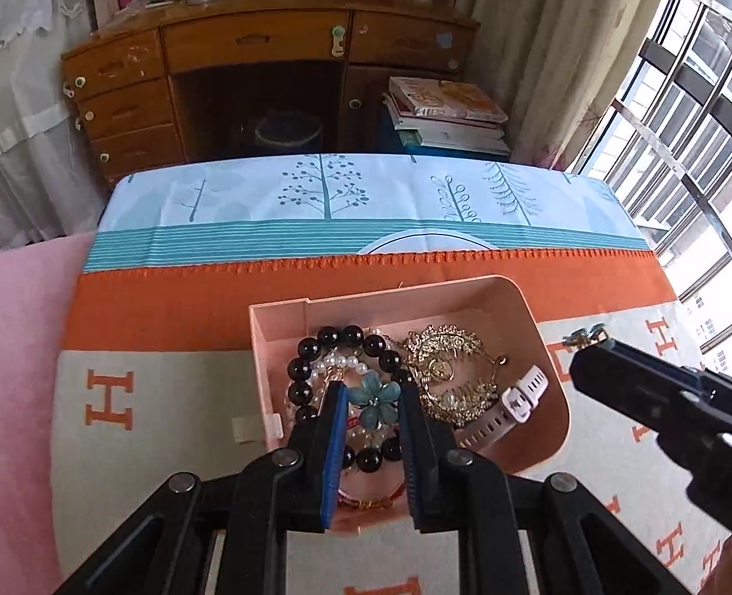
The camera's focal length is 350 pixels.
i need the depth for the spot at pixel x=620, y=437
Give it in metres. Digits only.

0.215

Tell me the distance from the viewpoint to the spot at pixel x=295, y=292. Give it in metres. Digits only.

0.256

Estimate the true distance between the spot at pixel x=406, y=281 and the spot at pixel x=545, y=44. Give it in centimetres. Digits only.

67.0

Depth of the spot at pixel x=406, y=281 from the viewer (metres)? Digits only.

0.272

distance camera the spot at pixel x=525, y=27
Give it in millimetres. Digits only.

563

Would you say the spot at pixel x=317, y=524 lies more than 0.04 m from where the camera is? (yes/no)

yes

